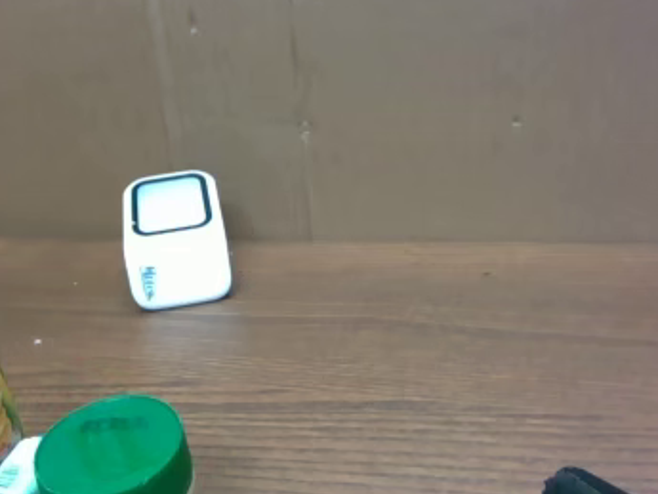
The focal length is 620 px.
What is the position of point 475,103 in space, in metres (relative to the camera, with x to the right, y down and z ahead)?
(0.128, -0.127, 0.577)

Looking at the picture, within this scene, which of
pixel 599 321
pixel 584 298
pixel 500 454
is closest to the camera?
pixel 500 454

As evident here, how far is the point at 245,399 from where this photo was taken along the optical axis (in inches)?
16.35

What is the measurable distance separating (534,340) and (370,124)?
252 mm

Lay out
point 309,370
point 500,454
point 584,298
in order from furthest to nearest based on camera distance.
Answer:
point 584,298 > point 309,370 > point 500,454

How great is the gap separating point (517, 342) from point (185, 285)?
27.2 cm

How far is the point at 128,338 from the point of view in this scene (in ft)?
1.63

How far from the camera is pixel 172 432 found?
0.26 metres

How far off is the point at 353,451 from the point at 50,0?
53.7cm

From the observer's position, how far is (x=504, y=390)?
0.41m

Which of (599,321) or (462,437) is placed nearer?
(462,437)

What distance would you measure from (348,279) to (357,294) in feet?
0.10

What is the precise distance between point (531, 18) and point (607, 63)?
0.239 feet

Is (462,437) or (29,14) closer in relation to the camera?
(462,437)

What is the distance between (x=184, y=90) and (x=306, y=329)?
0.29 m

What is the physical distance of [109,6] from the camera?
601 millimetres

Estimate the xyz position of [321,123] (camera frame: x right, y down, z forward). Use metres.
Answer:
(-0.010, -0.120, 0.610)

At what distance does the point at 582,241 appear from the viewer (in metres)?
0.61

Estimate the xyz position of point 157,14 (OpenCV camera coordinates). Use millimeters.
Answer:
(-169, -228, 596)

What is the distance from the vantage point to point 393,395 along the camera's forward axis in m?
0.41

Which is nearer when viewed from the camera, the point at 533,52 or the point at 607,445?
the point at 607,445

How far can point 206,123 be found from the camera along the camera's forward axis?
0.63 metres

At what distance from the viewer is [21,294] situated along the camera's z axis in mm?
584
